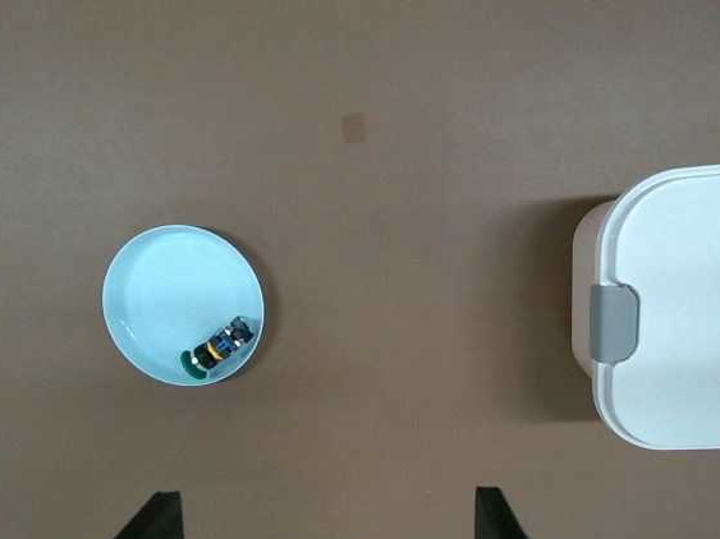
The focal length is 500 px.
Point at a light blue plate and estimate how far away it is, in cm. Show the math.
Position in the image: (178, 281)
Edge pixels: (124, 247), (242, 364)
Size in the image = sqrt((242 - 124)^2 + (364 - 247)^2) = 166 px
Actual size: about 18.4 cm
Depth = focal length * actual size / size in the image = 500 * 18.4 / 166 = 55.4 cm
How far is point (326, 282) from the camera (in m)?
0.56
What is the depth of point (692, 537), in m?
0.60
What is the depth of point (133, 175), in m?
0.54
